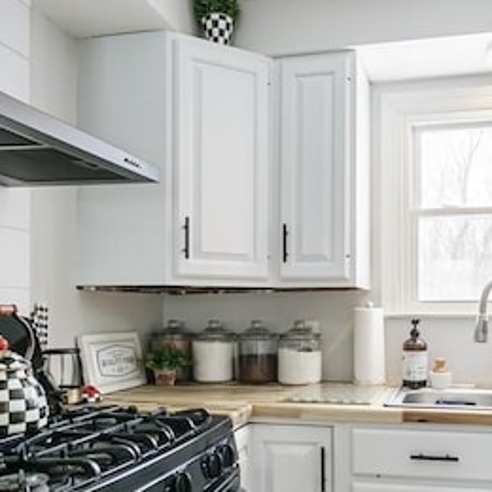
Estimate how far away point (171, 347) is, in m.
2.576
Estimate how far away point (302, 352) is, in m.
2.500
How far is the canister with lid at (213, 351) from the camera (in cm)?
252.9
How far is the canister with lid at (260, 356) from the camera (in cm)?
254.7
